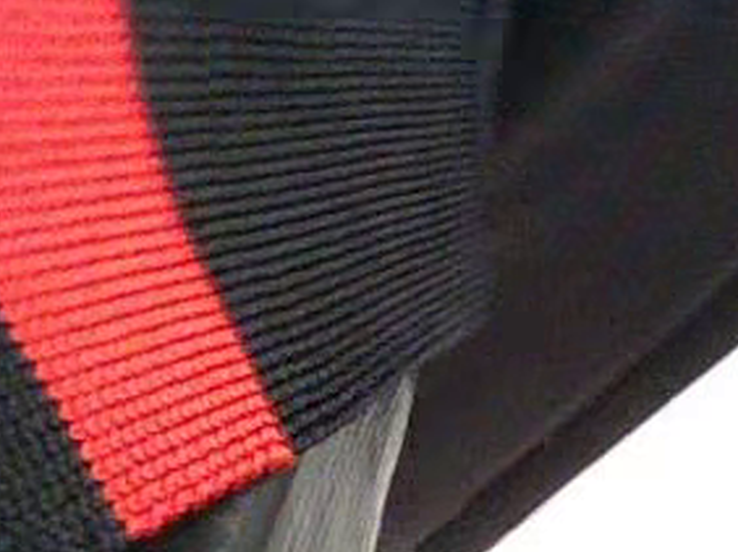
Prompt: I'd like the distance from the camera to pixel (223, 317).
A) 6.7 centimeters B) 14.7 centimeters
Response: A

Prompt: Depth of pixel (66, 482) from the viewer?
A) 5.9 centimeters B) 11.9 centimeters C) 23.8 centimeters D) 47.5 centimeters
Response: A

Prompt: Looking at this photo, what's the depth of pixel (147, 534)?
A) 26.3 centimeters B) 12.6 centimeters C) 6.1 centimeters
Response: C

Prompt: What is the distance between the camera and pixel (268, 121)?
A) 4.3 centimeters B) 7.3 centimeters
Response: B

